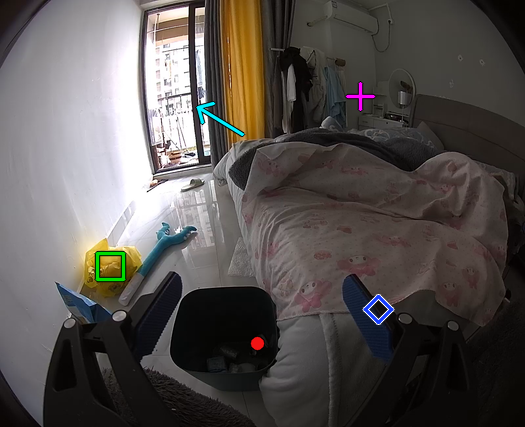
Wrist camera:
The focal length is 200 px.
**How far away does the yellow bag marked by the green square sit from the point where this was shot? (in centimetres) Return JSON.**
{"result_cm": 70.9}

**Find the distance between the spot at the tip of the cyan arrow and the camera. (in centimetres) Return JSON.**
{"result_cm": 202.1}

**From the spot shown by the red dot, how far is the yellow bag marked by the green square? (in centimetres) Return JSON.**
{"result_cm": 71.0}

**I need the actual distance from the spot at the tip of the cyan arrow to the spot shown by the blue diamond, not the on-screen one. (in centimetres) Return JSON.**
{"result_cm": 247.0}

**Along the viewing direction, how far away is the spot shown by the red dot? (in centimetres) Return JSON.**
{"result_cm": 56.8}

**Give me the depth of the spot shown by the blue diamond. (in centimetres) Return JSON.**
{"result_cm": 7.4}

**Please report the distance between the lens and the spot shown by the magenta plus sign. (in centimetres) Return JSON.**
{"result_cm": 212.7}

